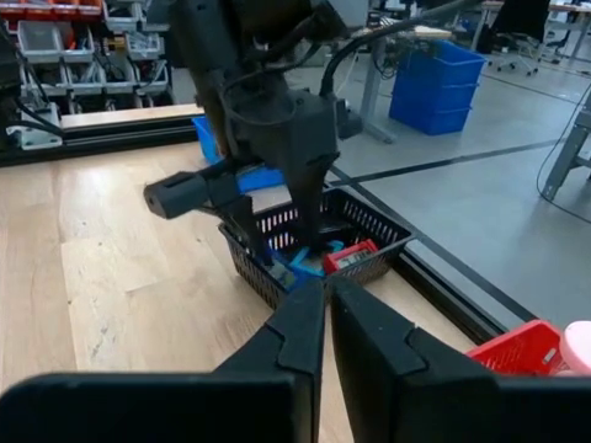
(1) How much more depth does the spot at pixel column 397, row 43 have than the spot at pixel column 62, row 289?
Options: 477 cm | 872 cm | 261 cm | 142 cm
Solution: 261 cm
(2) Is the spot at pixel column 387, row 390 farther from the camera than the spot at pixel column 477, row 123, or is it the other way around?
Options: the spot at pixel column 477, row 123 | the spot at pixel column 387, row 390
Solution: the spot at pixel column 477, row 123
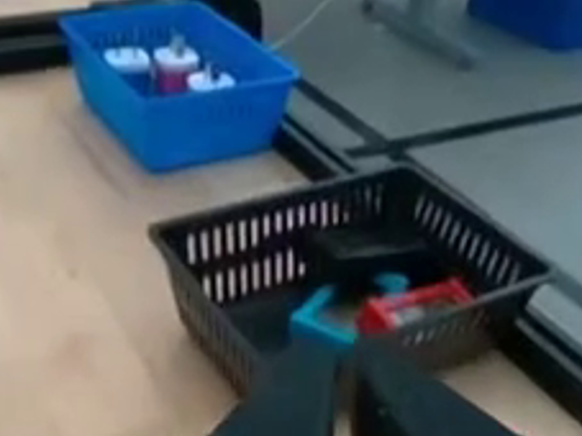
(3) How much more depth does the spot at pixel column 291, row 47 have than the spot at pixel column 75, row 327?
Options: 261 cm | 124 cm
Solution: 261 cm
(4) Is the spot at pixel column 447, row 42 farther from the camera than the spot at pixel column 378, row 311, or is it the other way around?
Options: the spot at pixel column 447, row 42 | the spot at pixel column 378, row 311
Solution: the spot at pixel column 447, row 42
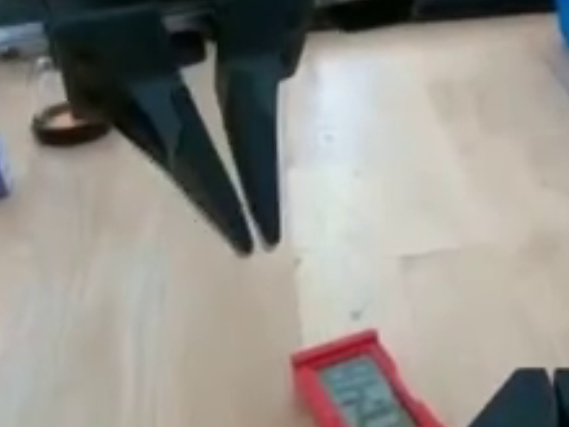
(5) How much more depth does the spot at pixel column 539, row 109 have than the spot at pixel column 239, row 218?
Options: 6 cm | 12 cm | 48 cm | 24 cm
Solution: 24 cm
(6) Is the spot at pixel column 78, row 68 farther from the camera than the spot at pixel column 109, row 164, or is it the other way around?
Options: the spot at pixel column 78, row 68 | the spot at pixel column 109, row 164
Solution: the spot at pixel column 109, row 164
